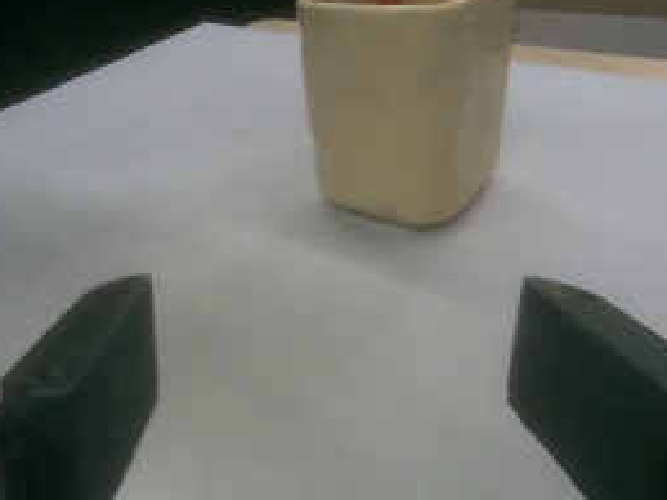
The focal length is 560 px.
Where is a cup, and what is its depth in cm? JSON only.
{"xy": [405, 60], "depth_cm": 23.4}
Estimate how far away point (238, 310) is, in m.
0.265
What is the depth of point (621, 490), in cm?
7.4
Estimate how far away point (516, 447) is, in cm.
19.1
